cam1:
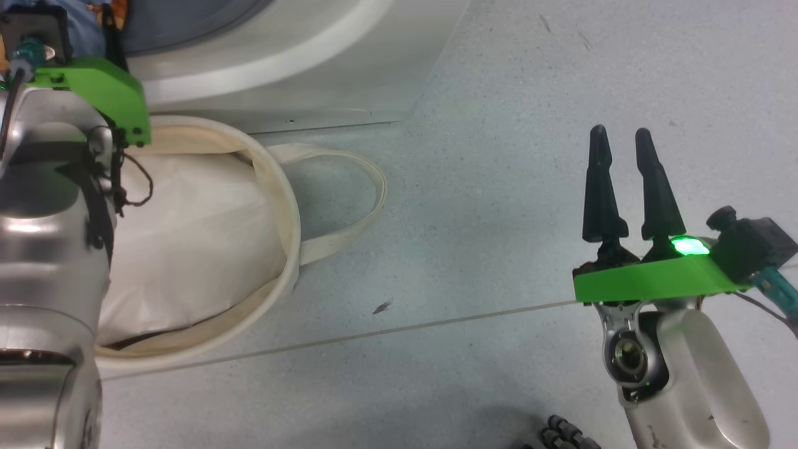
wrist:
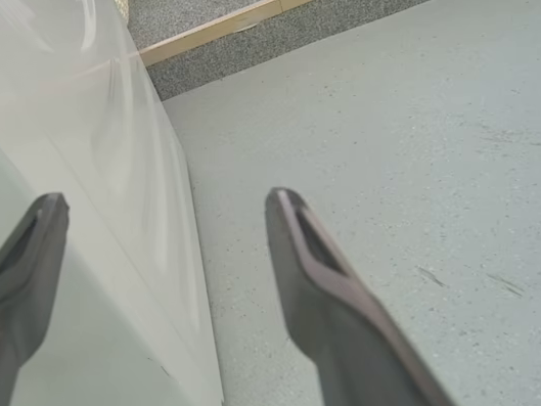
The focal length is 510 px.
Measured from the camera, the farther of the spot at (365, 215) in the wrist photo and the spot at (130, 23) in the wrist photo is the spot at (130, 23) in the wrist photo.
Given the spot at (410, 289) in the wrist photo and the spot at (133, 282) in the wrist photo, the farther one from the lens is the spot at (410, 289) in the wrist photo.
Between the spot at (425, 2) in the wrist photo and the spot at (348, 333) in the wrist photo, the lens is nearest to the spot at (348, 333) in the wrist photo.
